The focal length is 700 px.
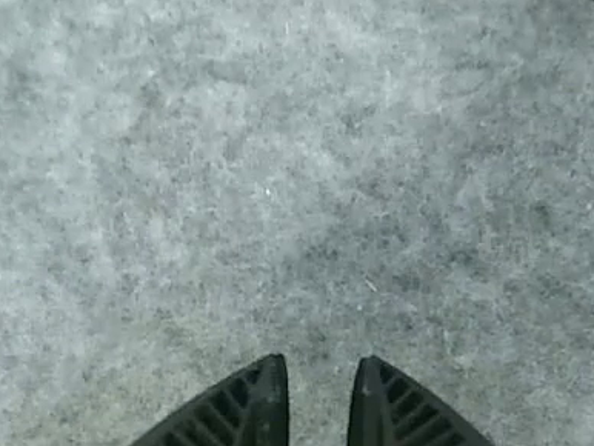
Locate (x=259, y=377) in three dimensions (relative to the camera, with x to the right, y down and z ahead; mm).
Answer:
(-7, 27, 122)

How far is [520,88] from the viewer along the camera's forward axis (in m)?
0.156

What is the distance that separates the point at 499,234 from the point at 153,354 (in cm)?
8.0

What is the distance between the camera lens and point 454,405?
0.500 ft

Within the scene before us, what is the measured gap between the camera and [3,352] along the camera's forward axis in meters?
0.146

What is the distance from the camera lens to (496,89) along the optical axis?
0.155m

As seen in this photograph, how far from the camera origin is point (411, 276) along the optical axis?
153mm

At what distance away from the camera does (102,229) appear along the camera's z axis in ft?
0.487

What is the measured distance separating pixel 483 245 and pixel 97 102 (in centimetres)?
8.8

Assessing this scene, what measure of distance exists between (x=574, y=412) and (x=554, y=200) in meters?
0.048

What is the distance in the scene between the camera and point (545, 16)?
0.156m

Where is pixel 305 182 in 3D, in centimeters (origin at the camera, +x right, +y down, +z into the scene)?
(0.2, -0.9, 15.2)

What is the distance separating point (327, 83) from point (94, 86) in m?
0.049

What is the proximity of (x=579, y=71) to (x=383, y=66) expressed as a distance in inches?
1.74

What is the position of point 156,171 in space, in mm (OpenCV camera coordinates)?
(-30, -11, 150)

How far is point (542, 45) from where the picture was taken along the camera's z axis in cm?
15.6

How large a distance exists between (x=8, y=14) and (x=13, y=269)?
0.052 metres

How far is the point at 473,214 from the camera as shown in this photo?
0.154m
